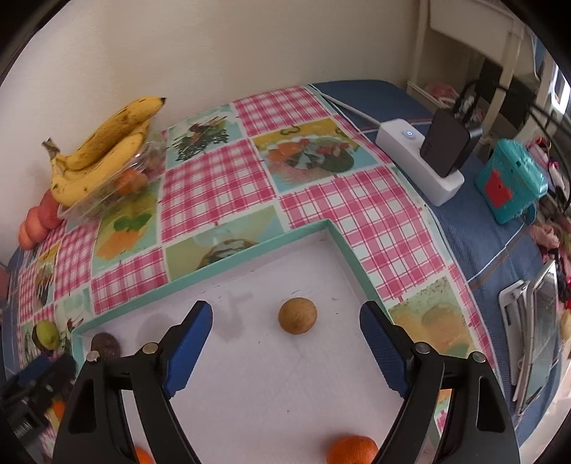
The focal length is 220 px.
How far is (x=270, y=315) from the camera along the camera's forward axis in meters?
0.158

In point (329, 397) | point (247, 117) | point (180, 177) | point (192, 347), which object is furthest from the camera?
point (247, 117)

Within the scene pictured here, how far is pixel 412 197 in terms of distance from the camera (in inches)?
7.25

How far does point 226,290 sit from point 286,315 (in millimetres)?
57

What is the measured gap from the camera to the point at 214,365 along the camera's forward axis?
0.144 m

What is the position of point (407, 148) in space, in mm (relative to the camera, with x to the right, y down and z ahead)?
(130, -103, 191)

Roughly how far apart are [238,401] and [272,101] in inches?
14.75

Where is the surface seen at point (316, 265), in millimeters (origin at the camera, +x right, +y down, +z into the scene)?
(25, 16, 170)

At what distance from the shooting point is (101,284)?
180 millimetres

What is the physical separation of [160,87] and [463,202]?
17.78 inches

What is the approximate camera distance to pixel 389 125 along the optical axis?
0.209 meters

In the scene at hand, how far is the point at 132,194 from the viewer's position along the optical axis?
234 millimetres

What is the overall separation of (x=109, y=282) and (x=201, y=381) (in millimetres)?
148

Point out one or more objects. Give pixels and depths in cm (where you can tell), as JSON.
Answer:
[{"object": "tray floor", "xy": [286, 375], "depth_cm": 13.7}, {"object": "teal box", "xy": [511, 182]}, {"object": "orange", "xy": [351, 450]}, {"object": "brown fruit", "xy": [297, 316], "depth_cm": 13.6}, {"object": "white power strip", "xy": [417, 160], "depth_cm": 18.4}]

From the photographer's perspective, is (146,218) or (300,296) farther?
(146,218)

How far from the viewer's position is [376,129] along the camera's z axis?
243mm

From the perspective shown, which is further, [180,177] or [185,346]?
[180,177]

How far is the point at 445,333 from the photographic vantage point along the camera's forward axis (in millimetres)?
136
